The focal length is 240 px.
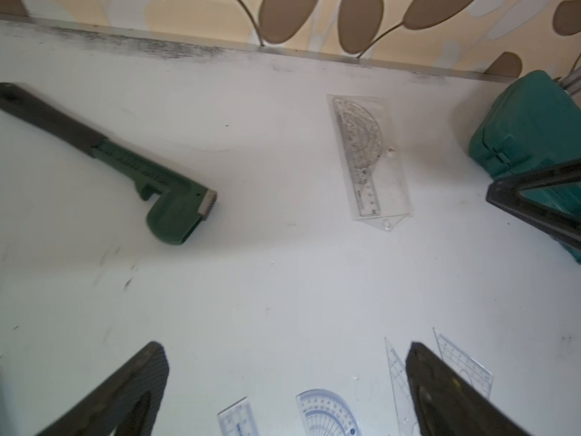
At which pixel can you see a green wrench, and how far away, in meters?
(109, 158), 0.227 meters

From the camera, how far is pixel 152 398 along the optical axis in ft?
0.279

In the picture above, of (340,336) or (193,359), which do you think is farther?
(340,336)

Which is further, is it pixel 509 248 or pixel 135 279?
pixel 509 248

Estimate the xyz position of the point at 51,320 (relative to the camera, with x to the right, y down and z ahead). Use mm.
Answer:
(-193, 77, 192)

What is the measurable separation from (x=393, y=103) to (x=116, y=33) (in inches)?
14.96

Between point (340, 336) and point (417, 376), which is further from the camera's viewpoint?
point (340, 336)

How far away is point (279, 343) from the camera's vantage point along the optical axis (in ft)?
0.755

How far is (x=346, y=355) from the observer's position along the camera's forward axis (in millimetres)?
243

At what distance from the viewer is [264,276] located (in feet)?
0.804

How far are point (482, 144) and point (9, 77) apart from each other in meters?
0.569

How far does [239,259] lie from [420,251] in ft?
0.721

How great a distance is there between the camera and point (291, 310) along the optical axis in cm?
24.2

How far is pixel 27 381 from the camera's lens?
0.178 metres

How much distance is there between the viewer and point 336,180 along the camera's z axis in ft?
0.989

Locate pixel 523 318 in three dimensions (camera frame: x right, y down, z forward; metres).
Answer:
(0.295, 0.119, 0.311)

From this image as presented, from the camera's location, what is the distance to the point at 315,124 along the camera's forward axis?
319 millimetres

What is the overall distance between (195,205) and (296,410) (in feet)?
0.645
